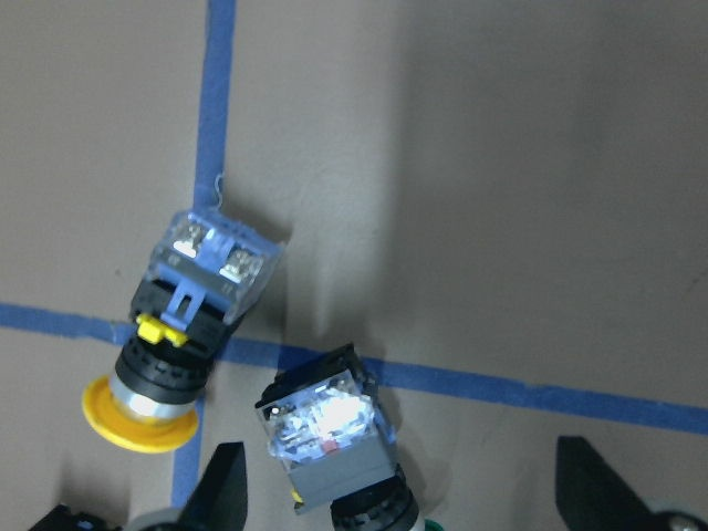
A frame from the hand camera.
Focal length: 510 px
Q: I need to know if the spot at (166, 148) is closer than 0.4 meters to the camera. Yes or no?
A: yes
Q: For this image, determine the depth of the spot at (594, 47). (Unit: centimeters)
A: 16.5 centimeters
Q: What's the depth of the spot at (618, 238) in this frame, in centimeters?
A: 17.5 centimeters
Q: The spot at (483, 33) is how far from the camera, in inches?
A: 6.6 inches
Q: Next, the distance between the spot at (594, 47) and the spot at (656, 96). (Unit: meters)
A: 0.026 meters
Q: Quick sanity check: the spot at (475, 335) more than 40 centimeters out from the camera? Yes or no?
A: no
